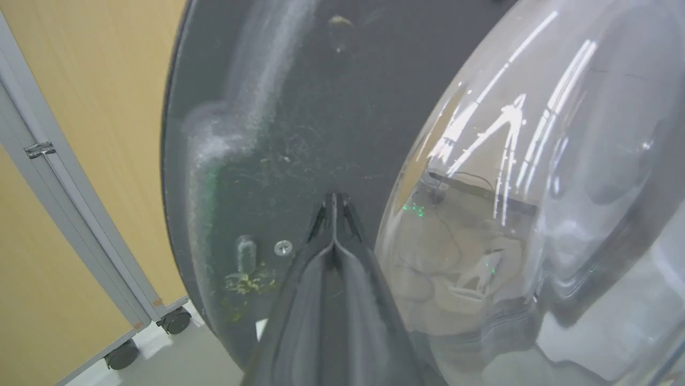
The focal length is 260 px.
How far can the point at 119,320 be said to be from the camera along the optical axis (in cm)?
57.5
